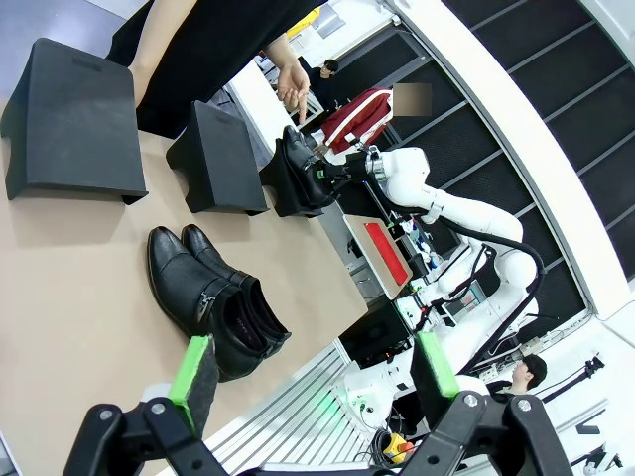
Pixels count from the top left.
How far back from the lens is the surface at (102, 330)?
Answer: Close to 39.3 cm.
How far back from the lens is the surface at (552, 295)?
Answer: Close to 399.5 cm.
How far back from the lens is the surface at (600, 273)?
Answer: Close to 347.5 cm.
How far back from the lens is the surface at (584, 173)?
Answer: Close to 350.9 cm.
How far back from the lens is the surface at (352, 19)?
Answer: Close to 437.7 cm.
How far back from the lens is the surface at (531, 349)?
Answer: Close to 387.9 cm.
